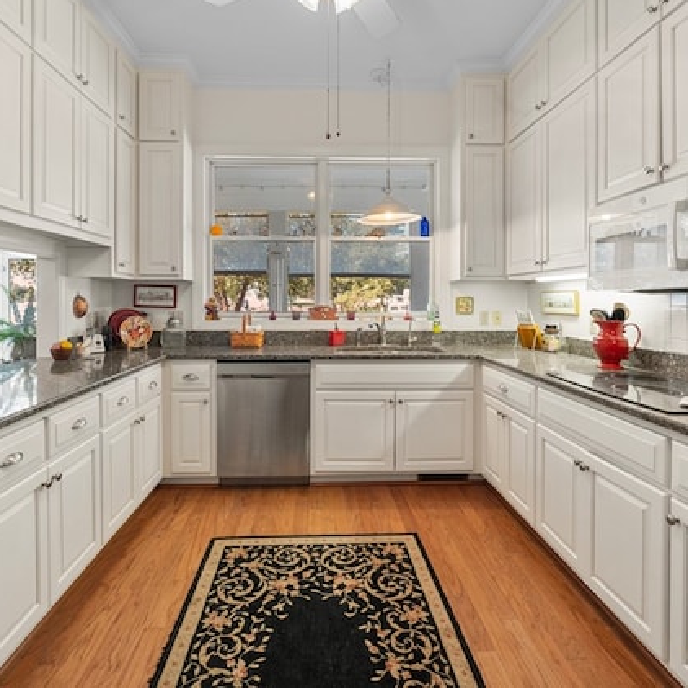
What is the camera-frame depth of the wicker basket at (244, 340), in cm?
376.8
